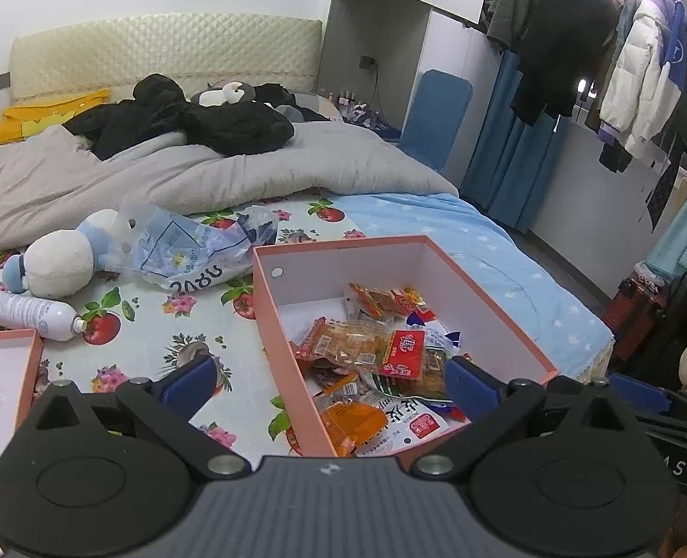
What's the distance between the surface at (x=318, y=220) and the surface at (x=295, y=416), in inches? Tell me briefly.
The distance is about 20.7 inches.
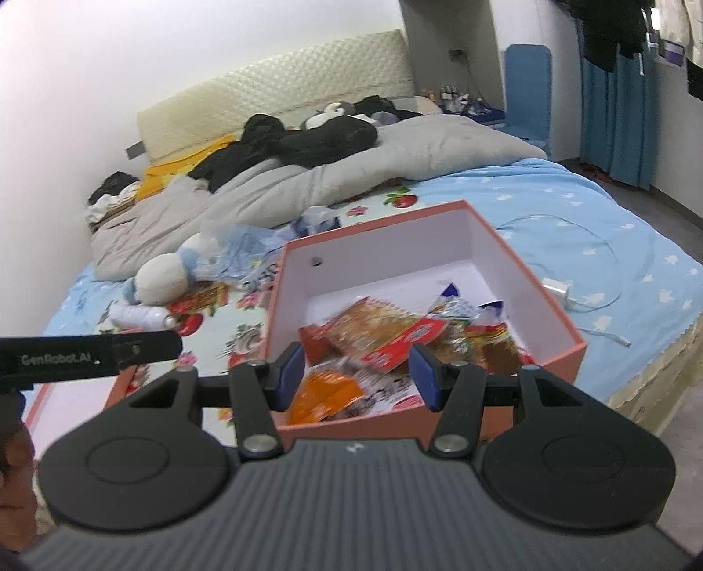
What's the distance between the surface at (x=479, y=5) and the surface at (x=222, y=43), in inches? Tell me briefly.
The distance is about 62.2 inches.
